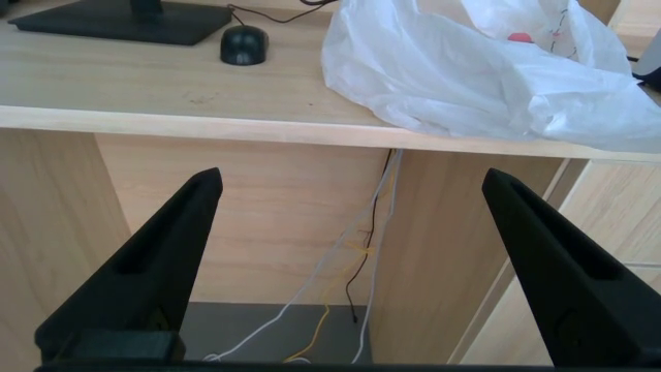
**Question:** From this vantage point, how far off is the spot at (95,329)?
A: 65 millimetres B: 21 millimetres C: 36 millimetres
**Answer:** A

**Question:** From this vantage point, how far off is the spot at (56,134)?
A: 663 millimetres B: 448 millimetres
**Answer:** A

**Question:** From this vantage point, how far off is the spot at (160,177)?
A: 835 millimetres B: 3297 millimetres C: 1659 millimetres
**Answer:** A

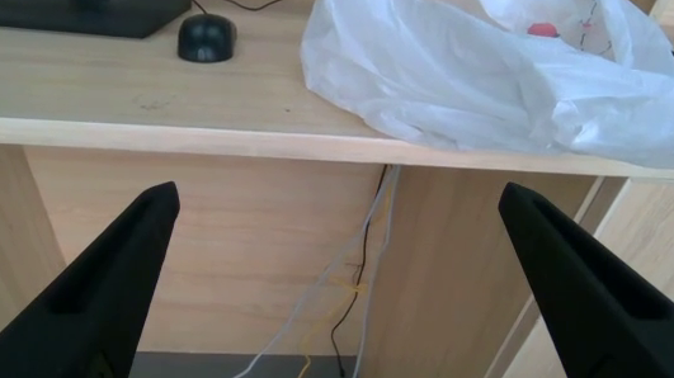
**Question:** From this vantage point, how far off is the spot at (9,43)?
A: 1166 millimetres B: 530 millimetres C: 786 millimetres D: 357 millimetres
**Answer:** D

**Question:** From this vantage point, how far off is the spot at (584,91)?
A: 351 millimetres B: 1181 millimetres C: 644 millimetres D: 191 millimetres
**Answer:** D

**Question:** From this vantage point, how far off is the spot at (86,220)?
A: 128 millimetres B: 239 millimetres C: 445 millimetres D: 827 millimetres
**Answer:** D

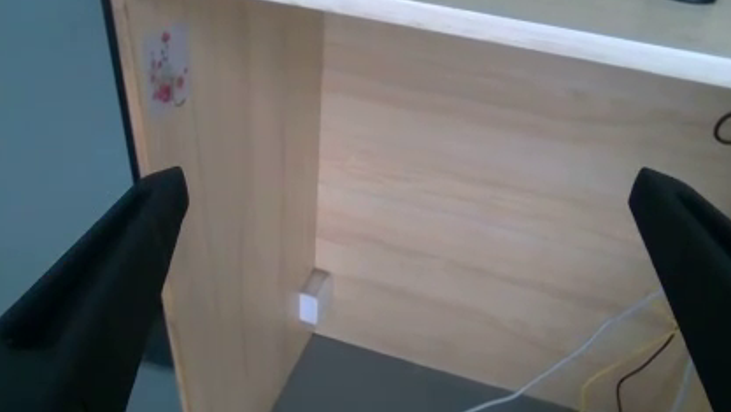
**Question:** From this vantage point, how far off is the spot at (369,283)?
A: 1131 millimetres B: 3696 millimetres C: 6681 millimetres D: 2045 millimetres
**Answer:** A

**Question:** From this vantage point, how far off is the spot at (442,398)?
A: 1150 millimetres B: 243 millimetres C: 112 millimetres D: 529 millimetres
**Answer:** A

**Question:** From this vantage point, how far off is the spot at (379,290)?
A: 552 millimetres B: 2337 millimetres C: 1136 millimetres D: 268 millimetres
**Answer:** C

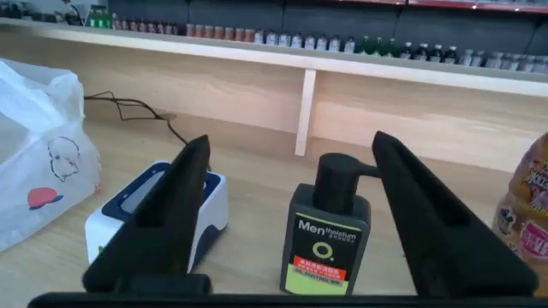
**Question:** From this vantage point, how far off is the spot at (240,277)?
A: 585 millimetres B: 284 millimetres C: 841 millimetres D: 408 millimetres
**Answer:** B

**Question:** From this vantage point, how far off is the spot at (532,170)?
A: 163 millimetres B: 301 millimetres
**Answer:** A

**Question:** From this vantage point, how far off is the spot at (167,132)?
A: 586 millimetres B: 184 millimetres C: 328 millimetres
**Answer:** A

